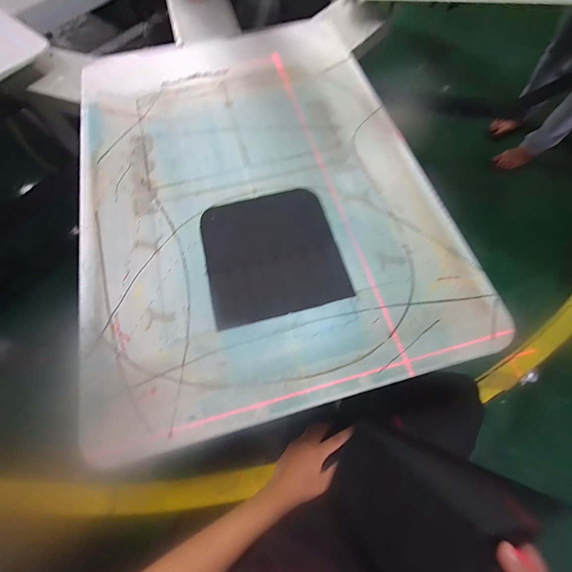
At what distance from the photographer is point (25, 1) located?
752 millimetres

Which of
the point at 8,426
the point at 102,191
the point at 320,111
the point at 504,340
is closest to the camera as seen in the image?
the point at 504,340

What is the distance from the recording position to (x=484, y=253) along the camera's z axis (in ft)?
6.064

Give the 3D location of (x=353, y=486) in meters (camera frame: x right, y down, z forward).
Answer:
(0.089, 0.265, 0.388)

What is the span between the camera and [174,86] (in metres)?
0.632

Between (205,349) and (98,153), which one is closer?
(205,349)

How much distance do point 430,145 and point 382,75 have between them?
0.555 meters

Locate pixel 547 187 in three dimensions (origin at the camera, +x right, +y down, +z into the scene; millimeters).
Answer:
(1529, -576, 1719)

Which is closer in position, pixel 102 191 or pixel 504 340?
pixel 504 340

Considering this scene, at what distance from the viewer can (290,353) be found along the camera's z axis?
15.97 inches

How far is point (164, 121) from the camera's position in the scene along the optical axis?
59.4 centimetres

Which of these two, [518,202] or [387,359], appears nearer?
[387,359]

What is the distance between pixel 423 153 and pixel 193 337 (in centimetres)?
222.6

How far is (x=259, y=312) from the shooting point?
429 mm

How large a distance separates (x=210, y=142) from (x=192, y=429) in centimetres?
49.9

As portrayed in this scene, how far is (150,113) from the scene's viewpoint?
606 mm

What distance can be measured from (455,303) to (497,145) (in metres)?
1.923

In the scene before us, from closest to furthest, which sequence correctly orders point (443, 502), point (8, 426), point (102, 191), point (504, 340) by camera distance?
point (443, 502) < point (504, 340) < point (102, 191) < point (8, 426)

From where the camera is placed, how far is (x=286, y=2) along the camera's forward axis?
2.967 feet

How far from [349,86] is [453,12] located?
1.628 meters

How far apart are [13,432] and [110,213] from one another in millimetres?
1875

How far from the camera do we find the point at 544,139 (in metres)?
1.454

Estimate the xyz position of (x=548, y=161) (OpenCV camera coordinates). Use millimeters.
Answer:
(1501, -714, 1681)
